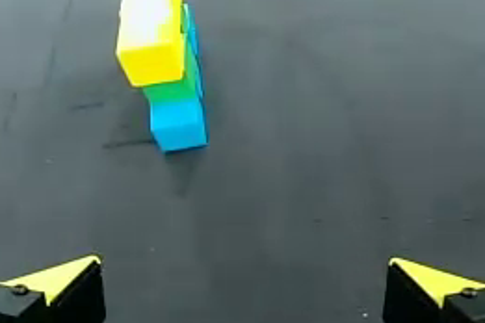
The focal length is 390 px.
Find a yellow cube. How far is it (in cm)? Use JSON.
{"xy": [153, 47], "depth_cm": 19.4}
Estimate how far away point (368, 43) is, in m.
0.294
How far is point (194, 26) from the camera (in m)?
0.313
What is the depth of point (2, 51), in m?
0.342
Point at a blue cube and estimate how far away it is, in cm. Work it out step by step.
Pixel: (177, 121)
Endpoints: (151, 128), (204, 122)
Size in the image = √((204 − 151)² + (128 − 122)²) = 53 px
Real size ≈ 3.4 cm
Depth = focal length × real size ÷ size in the image = 390 × 3.4 ÷ 53 = 25.0 cm
